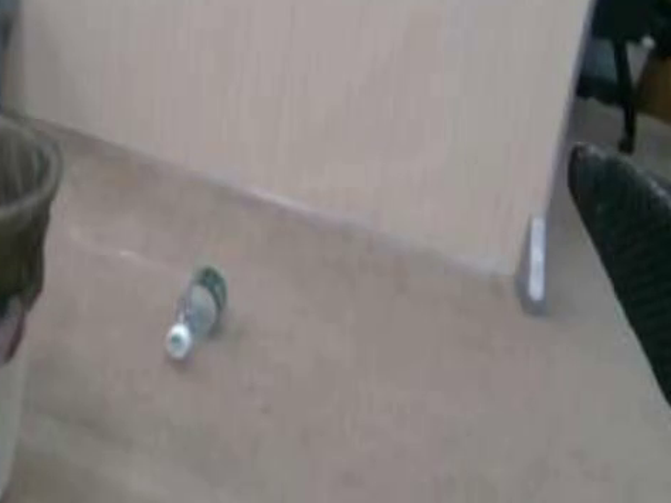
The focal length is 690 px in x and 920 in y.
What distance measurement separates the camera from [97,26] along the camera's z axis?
1554 mm

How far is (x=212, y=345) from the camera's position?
3.354 ft

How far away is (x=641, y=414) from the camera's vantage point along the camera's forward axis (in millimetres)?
1214

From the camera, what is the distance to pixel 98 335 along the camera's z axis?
3.138 ft

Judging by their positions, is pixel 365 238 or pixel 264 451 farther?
pixel 365 238

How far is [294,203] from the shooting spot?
1.61 meters

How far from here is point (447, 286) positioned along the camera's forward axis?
1453mm

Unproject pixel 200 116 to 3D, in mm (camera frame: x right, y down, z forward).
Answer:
(-316, -236, 1585)

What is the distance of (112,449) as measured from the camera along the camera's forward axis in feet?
2.57

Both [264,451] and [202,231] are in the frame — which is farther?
[202,231]

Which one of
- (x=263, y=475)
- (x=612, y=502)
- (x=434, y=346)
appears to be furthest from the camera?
(x=434, y=346)

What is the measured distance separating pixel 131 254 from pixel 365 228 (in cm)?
58.8

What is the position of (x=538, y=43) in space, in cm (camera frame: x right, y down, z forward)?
(39.6, -31.4, 144.2)

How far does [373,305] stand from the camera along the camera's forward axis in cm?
128.3

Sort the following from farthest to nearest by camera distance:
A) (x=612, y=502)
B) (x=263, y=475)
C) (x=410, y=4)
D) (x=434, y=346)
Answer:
(x=410, y=4) > (x=434, y=346) > (x=612, y=502) > (x=263, y=475)

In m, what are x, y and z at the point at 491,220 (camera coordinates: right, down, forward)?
(0.323, -0.054, 1.560)

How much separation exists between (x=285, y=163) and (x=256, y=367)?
2.107 feet

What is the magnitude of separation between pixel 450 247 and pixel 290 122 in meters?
0.41

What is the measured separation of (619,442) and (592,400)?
96 mm

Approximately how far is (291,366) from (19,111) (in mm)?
1033

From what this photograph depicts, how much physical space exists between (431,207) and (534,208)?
0.670 ft

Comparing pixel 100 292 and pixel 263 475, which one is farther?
pixel 100 292

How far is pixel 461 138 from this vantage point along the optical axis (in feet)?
4.98
